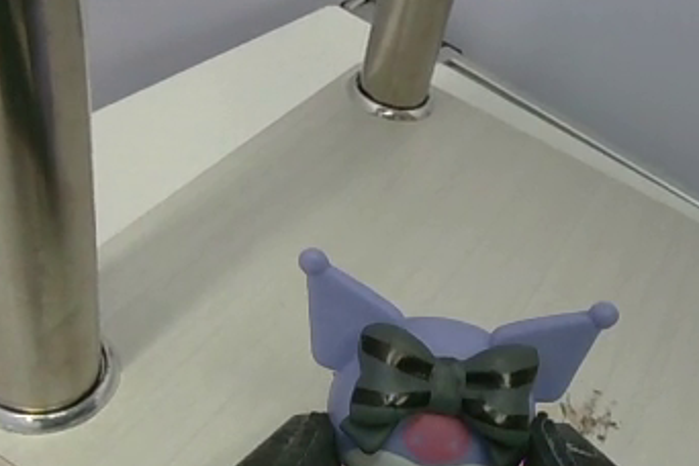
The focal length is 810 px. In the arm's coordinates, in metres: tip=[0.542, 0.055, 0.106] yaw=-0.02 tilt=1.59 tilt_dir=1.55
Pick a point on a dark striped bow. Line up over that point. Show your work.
Dark striped bow: at (487, 387)
Going straight down, the gripper lands at: (419, 399)
Gap right in the picture ≈ 0.006 m
Gap up in the picture ≈ -0.012 m
Picture right, in the arm's axes = (cos(yaw), sin(yaw)) = (cos(-0.02), sin(-0.02)) = (1.000, -0.020)
Picture up, in the arm's axes = (-sin(yaw), cos(yaw)) = (0.020, 1.000)
Move = gap right * picture right + gap up * picture up = 0.006 * (1.000, -0.020) + (-0.012) * (0.020, 1.000) = (0.006, -0.012) m
New position = tip + move = (0.542, 0.055) + (0.006, -0.012) = (0.548, 0.043) m
Distance to move = sqrt(0.006^2 + (-0.012)^2) = 0.013 m
Lined up already (within 0.02 m)? 0.013 < 0.02, so yes
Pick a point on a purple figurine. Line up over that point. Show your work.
Purple figurine: at (432, 393)
Going straight down, the gripper lands at: (419, 399)
Gap right in the picture ≈ -0.002 m
Gap up in the picture ≈ -0.013 m
Picture right, in the arm's axes = (cos(yaw), sin(yaw)) = (cos(-0.02), sin(-0.02)) = (1.000, -0.020)
Picture up, in the arm's axes = (-sin(yaw), cos(yaw)) = (0.020, 1.000)
Move = gap right * picture right + gap up * picture up = -0.002 * (1.000, -0.020) + (-0.013) * (0.020, 1.000) = (-0.002, -0.013) m
New position = tip + move = (0.542, 0.055) + (-0.002, -0.013) = (0.540, 0.042) m
Distance to move = sqrt((-0.002)^2 + (-0.013)^2) = 0.013 m
Lined up already (within 0.02 m)? 0.013 < 0.02, so yes
